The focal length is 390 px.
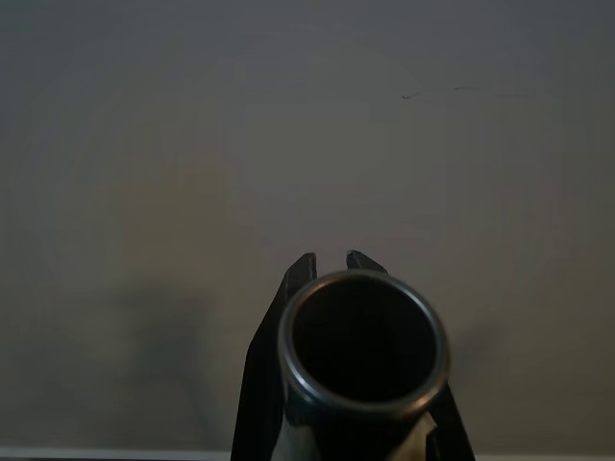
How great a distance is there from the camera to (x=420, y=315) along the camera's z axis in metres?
0.07
